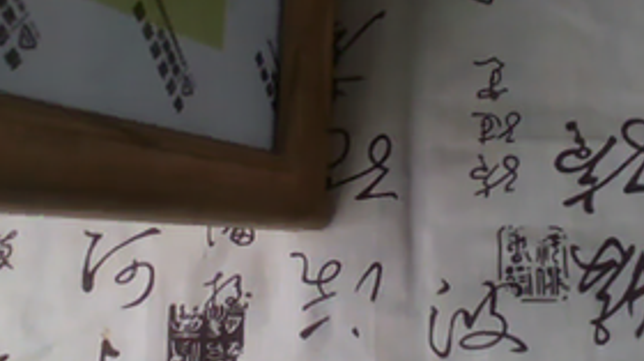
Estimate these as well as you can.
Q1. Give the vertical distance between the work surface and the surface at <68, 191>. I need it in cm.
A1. 15 centimetres

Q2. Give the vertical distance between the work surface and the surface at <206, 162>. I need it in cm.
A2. 9 centimetres

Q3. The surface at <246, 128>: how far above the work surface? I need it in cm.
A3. 5 centimetres

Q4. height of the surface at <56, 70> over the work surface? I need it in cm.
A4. 15 centimetres

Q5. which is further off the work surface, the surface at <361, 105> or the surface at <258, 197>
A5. the surface at <258, 197>

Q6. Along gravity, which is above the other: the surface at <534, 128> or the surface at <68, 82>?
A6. the surface at <68, 82>

